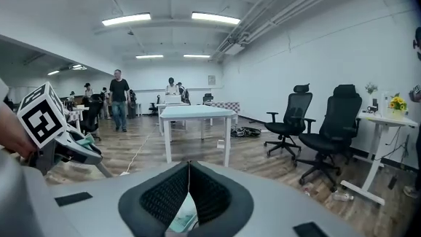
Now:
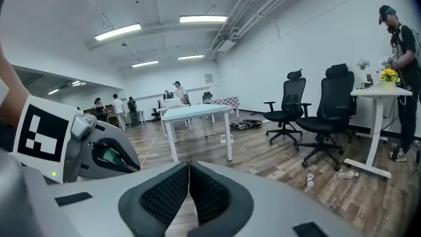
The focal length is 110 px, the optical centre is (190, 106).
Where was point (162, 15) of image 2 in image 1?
[174, 9]
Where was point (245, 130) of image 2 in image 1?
[242, 138]
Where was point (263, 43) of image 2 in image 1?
[272, 52]
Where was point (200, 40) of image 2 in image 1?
[209, 40]
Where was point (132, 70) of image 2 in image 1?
[135, 61]
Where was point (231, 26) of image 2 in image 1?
[243, 30]
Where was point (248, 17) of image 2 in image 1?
[260, 23]
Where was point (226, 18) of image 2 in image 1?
[238, 21]
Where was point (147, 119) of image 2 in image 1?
[144, 112]
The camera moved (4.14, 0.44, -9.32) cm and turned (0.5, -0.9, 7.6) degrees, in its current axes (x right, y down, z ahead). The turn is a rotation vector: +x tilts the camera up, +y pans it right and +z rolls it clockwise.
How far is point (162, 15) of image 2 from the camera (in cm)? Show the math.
Same point in image 1: (174, 9)
Lens distortion: too large to triangulate
Depth: about 273.2 cm
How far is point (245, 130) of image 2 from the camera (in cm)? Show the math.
Same point in image 1: (242, 138)
Lens distortion: small
Without the rotation = (242, 138) rotated by (-0.5, 0.9, -7.6) degrees = (248, 132)
Disparity in x = 248 - 245 = 3 px, too small to triangulate
Depth: about 227.8 cm
